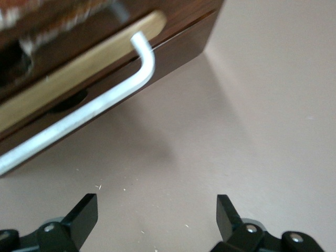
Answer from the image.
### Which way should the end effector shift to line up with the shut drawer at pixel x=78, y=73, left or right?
That's left.

